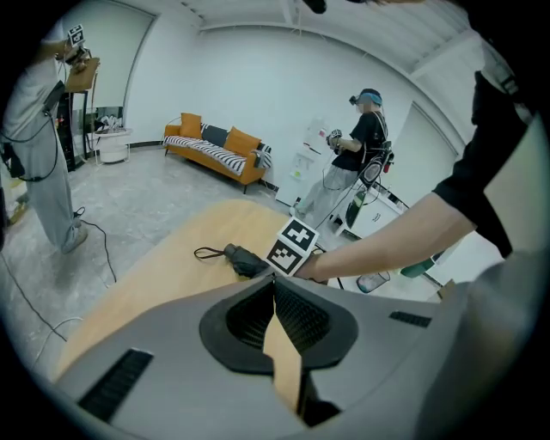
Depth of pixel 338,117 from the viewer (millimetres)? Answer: 1442 mm
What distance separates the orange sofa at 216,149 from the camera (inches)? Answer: 62.0 in
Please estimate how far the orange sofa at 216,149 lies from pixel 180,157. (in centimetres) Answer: 90.7 cm
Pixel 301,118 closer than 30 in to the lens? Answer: no
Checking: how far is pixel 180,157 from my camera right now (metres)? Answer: 1.889 m
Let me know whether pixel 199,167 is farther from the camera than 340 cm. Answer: no
